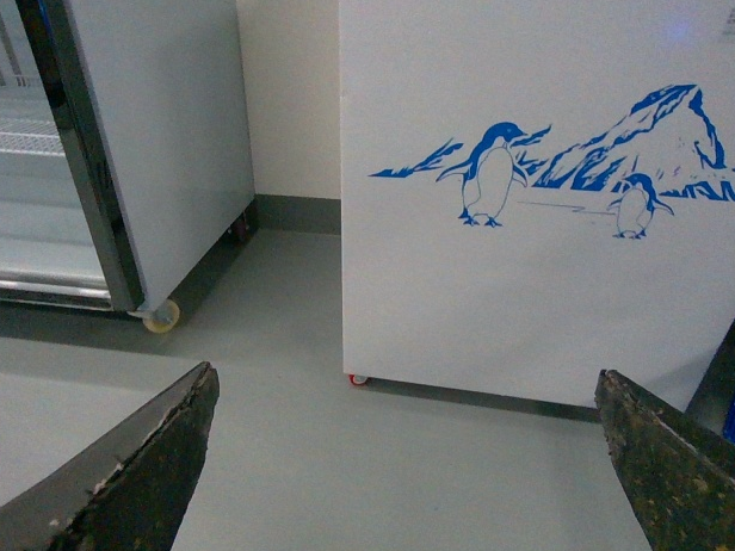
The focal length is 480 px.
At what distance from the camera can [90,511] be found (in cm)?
6.1

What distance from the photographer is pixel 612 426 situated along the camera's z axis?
0.307ft

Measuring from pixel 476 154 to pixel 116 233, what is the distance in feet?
1.753

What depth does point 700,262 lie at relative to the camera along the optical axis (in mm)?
543

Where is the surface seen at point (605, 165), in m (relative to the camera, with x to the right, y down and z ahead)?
(0.255, -0.118, 0.512)

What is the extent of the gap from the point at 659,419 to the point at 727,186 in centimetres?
54.2

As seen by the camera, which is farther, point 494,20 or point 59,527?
point 494,20

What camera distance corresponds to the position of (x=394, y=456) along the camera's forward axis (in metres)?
0.713

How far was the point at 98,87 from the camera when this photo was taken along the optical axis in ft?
2.062

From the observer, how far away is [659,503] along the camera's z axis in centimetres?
8.0

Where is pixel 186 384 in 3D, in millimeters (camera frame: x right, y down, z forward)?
(-34, 20, 88)

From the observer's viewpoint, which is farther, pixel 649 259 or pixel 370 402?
pixel 370 402

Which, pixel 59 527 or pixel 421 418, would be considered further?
pixel 421 418

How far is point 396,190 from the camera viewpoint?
0.577m

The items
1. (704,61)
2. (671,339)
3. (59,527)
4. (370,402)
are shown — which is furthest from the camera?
(370,402)

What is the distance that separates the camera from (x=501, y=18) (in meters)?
0.470

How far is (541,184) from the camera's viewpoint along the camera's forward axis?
1.763 feet

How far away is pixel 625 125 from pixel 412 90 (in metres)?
0.223

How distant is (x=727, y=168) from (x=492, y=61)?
0.266 metres

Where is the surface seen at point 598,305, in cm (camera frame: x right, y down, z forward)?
(29.0, 3.8, 59.7)

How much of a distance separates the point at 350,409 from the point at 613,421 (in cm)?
72.8

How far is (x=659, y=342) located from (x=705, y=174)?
218 mm

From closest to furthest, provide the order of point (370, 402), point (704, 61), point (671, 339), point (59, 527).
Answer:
point (59, 527) < point (704, 61) < point (671, 339) < point (370, 402)
